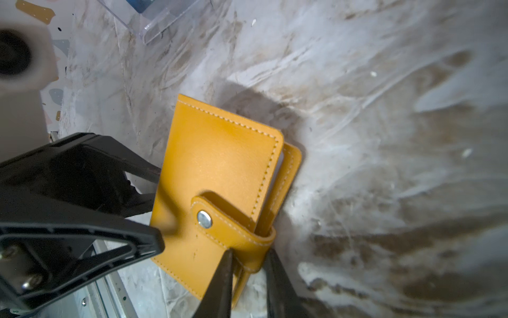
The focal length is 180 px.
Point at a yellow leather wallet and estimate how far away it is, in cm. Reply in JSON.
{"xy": [225, 159], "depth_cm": 8.9}
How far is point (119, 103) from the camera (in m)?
0.22
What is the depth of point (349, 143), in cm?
7.8
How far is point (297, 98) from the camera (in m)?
0.09
